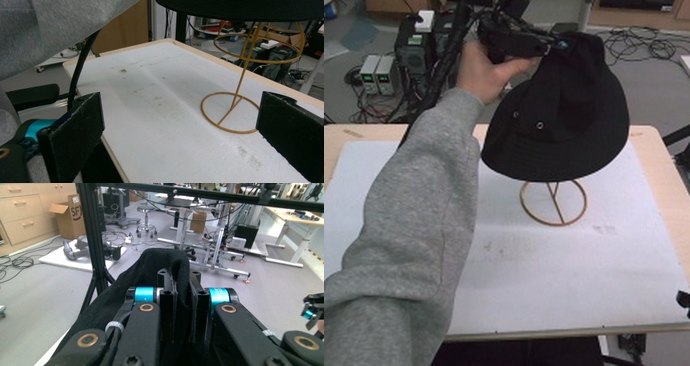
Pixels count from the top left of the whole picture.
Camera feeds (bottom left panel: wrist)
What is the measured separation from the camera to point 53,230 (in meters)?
2.625

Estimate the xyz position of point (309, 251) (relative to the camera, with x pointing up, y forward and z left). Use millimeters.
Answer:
(410, 2915, -2605)

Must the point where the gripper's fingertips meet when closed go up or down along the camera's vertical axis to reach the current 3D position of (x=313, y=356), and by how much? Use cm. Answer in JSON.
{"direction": "down", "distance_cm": 1.7}

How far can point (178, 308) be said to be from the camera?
8.6 cm

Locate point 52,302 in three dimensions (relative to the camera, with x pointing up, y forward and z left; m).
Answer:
(-0.256, 1.459, 0.965)

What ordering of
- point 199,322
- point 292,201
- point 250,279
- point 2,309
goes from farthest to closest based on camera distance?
point 250,279 > point 2,309 > point 292,201 > point 199,322

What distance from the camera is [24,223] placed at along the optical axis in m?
2.210

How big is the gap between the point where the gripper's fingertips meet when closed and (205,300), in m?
0.034

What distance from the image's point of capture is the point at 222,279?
6.462 feet

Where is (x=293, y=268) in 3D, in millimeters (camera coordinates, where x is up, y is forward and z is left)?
(90, 2338, -1873)

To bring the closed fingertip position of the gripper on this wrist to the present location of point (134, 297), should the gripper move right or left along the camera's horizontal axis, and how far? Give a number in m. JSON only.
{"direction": "left", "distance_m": 0.024}

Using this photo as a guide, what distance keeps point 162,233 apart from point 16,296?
90.99 inches

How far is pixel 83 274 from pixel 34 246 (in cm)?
116.0

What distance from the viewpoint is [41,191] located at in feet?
7.577

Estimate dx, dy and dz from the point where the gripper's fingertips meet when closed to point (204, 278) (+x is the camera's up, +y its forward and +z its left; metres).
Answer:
(-0.035, 1.849, -0.491)

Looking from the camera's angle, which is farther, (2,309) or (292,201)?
(2,309)

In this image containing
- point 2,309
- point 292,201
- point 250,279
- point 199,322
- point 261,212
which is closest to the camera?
point 199,322

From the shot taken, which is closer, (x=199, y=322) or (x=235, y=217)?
(x=199, y=322)

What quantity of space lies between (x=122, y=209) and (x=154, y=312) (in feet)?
12.092

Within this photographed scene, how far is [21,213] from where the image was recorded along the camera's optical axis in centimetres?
214.8

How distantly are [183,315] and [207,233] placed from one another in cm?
326.1

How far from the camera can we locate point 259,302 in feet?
5.449

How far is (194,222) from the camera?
328.6 centimetres

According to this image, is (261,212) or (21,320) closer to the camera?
(21,320)

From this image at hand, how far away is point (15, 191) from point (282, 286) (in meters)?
3.427

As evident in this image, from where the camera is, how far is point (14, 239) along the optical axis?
7.040ft

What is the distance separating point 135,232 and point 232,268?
1.802 metres
